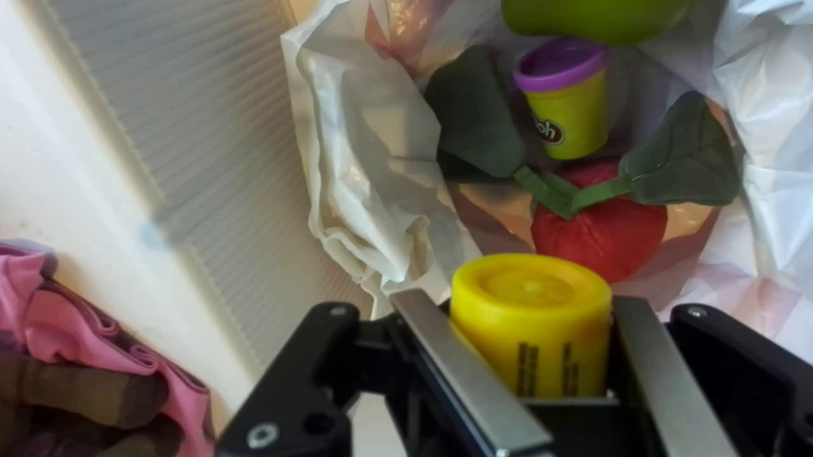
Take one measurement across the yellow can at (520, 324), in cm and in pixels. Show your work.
True size ~ 3.7 cm
Edge pixels: (450, 318), (610, 332)
Size in the image = sqrt((610 - 450)**2 + (332 - 318)**2) = 161 px
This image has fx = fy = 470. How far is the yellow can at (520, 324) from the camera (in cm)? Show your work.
Depth = focal length * true size / size in the image = 470 * 3.7 / 161 = 10.8 cm
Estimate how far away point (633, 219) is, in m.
0.27
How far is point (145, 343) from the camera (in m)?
0.27
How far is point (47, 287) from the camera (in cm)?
25.4
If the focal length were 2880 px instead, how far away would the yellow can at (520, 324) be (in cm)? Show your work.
Depth = focal length * true size / size in the image = 2880 * 3.7 / 161 = 66.2 cm
